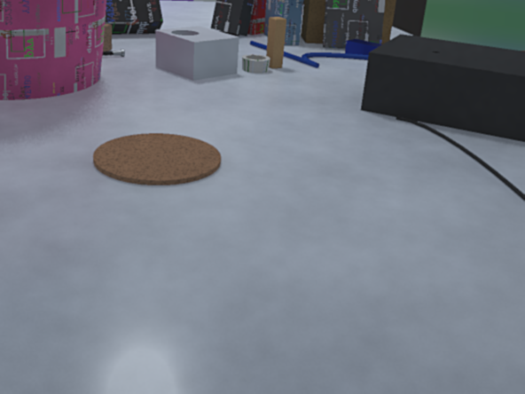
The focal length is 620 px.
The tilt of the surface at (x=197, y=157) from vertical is 90 degrees.
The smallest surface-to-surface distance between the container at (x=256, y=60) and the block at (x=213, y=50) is 1.5 cm.
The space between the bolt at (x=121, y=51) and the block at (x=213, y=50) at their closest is 5.5 cm.
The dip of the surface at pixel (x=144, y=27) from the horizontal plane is 38 degrees.
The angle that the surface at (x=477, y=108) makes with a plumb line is 0 degrees.
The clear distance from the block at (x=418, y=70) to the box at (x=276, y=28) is 13.4 cm.
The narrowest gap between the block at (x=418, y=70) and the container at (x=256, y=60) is 14.0 cm.
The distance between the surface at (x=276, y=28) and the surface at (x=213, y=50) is 9.4 cm.
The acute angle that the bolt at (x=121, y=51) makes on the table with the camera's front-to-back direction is 64 degrees.
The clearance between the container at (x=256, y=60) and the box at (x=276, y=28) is 0.6 cm.
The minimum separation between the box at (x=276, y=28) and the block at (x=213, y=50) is 5.4 cm.
